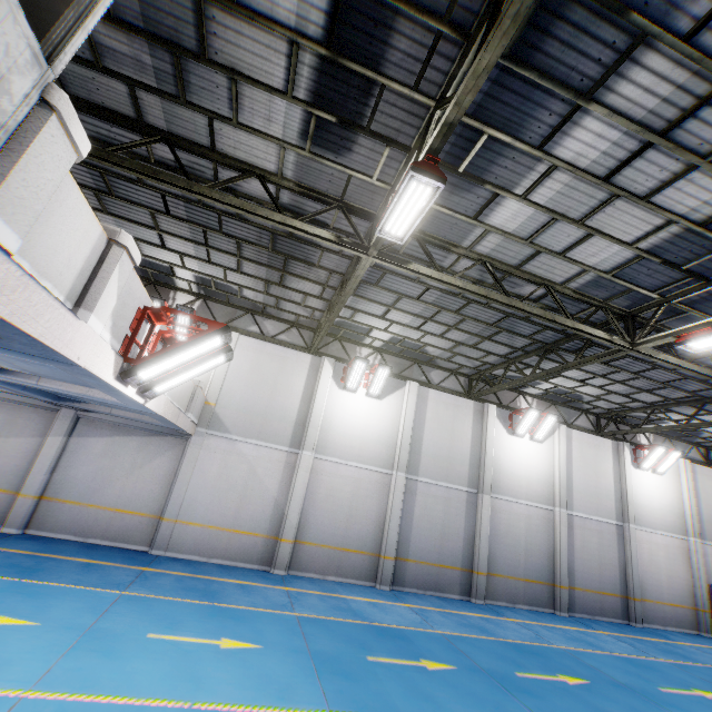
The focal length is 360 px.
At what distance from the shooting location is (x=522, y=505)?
15750 millimetres

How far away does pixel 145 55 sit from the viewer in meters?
6.00

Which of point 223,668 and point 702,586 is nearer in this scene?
point 223,668

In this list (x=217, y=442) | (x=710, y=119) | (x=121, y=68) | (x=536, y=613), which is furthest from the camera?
(x=536, y=613)

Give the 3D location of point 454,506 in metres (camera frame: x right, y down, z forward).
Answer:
(4.10, 6.28, 14.82)

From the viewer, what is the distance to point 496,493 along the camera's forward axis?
51.0 ft

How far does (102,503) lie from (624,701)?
48.8 ft

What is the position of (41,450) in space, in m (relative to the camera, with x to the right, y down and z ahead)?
(-10.01, 3.00, 11.34)

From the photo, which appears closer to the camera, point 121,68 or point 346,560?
point 121,68

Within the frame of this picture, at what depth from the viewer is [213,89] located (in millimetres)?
6328

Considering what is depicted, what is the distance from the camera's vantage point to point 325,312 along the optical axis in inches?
522

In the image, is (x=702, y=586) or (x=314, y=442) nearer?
(x=314, y=442)

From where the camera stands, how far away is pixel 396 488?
14094mm

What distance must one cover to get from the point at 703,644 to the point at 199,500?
831 inches

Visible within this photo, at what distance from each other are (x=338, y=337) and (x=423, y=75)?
35.4ft

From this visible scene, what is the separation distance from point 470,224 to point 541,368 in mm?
8927

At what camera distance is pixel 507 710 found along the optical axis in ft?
21.1

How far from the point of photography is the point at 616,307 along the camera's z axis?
9859mm

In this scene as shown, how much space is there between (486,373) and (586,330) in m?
6.72

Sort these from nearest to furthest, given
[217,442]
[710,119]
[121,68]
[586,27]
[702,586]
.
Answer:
1. [586,27]
2. [710,119]
3. [121,68]
4. [217,442]
5. [702,586]

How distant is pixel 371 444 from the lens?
14.5m

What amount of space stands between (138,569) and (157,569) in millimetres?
506

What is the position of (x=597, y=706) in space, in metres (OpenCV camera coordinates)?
(4.94, 7.17, 7.27)
